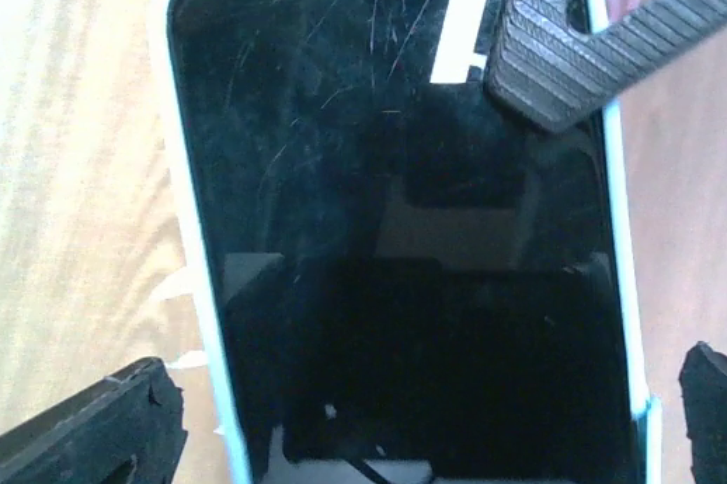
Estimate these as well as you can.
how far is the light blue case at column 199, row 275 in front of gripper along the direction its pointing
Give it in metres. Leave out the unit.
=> 0.007
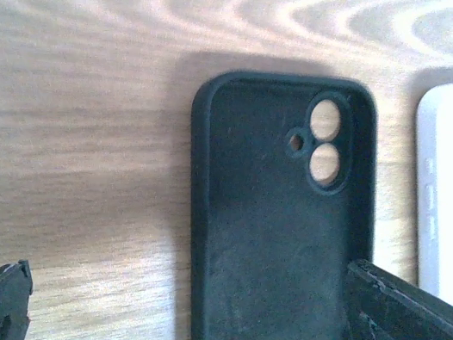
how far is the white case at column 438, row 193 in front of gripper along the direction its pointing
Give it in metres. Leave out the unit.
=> 0.059
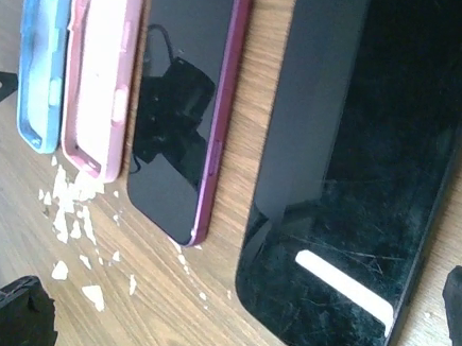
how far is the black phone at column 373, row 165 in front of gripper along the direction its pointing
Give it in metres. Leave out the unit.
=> 0.046
